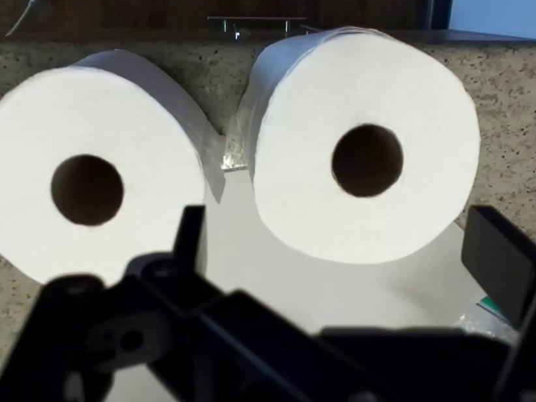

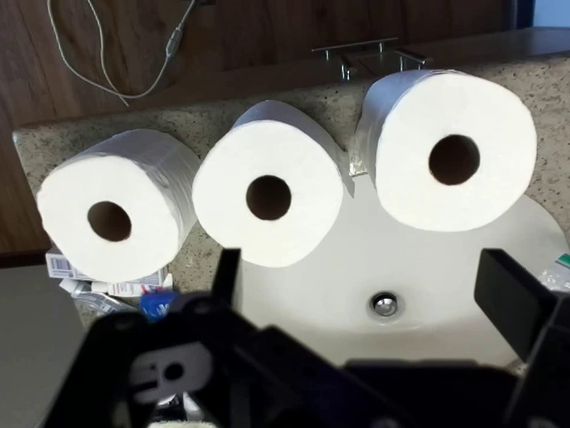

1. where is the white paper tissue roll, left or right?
left
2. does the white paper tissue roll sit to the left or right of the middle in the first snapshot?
right
